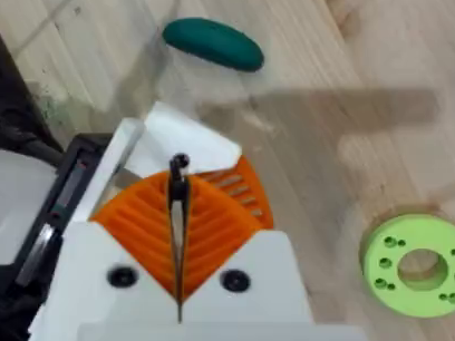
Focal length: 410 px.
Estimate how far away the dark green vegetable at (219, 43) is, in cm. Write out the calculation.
Actual size: about 8.7 cm
Edge pixels: (167, 25), (263, 59)
Size in pixels = sqrt((263 - 167)^2 + (59 - 25)^2) = 102 px
Distance = focal length * actual size / size in pixels = 410 * 8.7 / 102 = 35.0 cm
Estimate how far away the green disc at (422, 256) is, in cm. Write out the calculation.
Actual size: about 8.9 cm
Edge pixels: (422, 214), (422, 317)
Size in pixels = 317 - 214 = 103 px
Distance = focal length * actual size / size in pixels = 410 * 8.9 / 103 = 35.4 cm
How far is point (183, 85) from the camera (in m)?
0.383
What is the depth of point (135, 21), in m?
0.385
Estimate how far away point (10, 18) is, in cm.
41.7
